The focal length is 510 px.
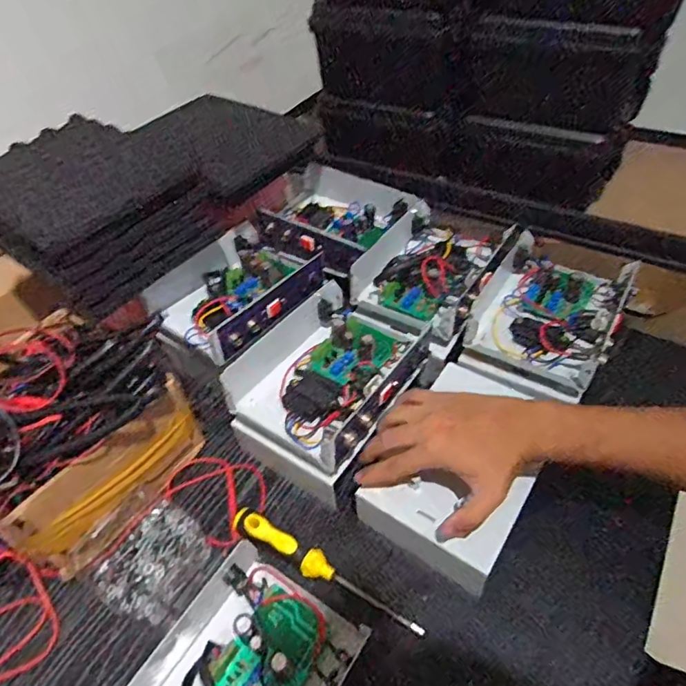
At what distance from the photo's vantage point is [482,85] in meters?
0.721

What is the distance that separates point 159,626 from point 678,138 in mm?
1035

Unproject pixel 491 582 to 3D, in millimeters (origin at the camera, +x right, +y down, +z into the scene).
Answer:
(140, 227, 484)

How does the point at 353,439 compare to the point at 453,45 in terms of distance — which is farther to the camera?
the point at 453,45

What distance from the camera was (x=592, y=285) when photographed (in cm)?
66.9

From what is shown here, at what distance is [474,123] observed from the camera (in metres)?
0.762

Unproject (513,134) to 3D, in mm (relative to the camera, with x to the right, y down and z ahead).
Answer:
(246, -300, 738)

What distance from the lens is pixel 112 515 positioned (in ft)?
1.752

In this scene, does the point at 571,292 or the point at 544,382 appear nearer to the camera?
the point at 544,382

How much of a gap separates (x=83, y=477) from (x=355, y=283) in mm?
370

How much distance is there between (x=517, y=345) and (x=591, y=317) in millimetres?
94

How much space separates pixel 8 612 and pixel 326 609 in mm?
324

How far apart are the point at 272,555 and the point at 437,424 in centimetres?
22.1

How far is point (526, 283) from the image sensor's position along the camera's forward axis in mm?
683

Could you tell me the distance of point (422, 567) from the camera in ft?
1.644

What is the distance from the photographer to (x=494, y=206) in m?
0.830

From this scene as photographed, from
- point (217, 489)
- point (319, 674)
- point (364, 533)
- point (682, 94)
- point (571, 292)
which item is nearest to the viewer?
point (319, 674)

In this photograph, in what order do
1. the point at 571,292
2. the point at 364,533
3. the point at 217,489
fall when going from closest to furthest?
the point at 364,533 < the point at 217,489 < the point at 571,292

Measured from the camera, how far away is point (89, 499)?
50.2cm

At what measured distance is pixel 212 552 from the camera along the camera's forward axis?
0.538 metres

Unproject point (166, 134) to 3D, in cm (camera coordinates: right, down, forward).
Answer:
(-22.9, -27.1, 66.4)

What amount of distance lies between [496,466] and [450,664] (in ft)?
0.618

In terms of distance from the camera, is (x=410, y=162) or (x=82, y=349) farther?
(x=410, y=162)
